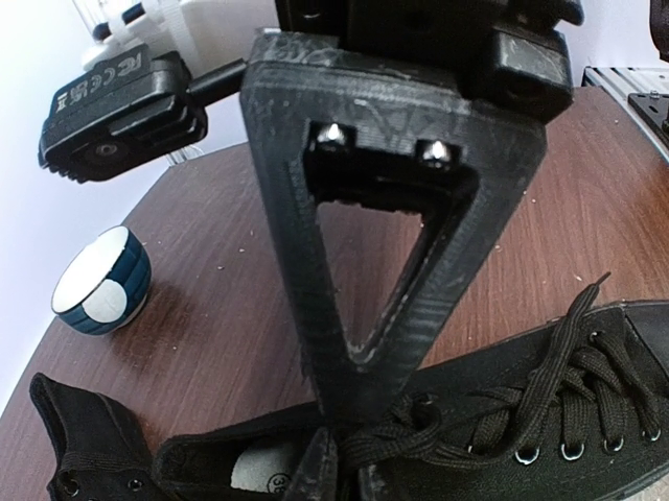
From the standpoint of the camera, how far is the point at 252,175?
417 mm

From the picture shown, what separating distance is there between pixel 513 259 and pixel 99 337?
0.383 m

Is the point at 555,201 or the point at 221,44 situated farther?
the point at 555,201

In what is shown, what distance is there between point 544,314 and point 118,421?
0.273 m

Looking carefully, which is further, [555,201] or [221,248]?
[221,248]

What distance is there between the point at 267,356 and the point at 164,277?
0.180 m

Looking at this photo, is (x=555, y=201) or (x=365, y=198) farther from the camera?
(x=555, y=201)

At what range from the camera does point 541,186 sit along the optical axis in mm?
241

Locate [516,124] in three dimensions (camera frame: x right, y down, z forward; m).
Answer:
(0.036, -0.028, 0.063)

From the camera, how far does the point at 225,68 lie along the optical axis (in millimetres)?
87

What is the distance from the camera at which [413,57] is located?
0.204 ft

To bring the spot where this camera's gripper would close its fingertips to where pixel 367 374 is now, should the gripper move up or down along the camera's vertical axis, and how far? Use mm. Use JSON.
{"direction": "up", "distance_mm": 27}

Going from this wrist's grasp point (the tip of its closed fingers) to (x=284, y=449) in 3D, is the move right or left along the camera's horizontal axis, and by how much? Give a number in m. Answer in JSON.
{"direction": "left", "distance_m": 0.023}

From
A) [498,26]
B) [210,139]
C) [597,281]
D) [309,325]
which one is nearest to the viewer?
[498,26]

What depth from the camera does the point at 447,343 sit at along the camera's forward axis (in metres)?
0.184

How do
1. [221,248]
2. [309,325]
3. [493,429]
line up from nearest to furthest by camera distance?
[309,325] < [493,429] < [221,248]

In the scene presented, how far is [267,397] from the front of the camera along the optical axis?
0.649 ft

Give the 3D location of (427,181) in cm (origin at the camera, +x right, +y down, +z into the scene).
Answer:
(1.9, -1.8, 7.6)

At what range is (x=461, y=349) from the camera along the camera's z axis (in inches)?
7.05

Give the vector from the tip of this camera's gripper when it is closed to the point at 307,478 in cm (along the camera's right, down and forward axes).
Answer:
(-0.9, -0.5, -2.7)

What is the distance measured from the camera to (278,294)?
0.837ft

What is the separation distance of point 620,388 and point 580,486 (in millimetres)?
39

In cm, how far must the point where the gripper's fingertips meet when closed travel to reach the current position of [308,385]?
10.6

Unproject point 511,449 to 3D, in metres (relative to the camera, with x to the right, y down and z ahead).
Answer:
(0.054, 0.061, 0.094)

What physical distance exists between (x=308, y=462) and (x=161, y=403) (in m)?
0.199

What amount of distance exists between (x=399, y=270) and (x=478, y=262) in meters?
0.161

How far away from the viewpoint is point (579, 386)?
103 millimetres
